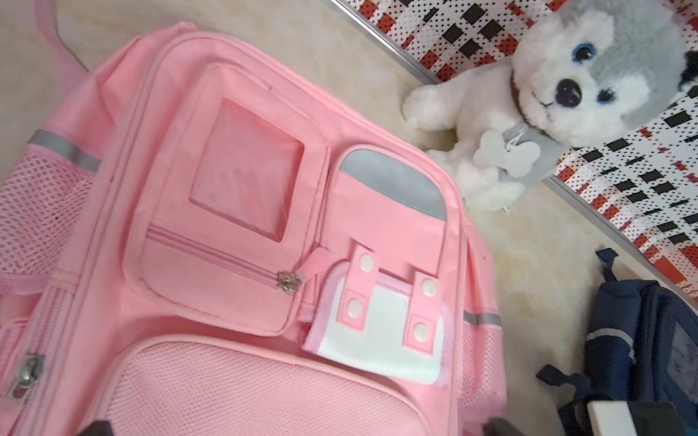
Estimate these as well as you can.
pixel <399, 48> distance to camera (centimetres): 54
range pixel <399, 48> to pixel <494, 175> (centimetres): 23
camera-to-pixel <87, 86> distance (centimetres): 23
